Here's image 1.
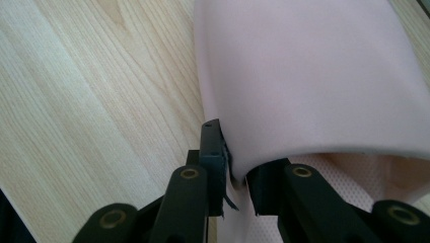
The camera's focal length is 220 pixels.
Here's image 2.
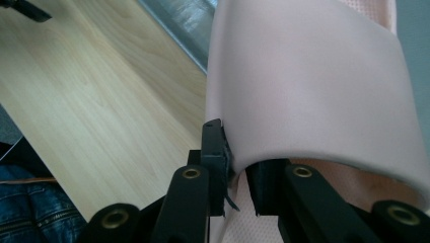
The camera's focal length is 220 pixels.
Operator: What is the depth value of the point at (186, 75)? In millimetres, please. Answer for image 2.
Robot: 370 mm
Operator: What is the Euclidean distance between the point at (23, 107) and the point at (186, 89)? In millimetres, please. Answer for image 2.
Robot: 267 mm
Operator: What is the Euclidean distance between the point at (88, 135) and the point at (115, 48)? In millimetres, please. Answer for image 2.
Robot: 154 mm
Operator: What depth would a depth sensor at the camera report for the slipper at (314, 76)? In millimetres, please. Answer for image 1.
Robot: 55 mm
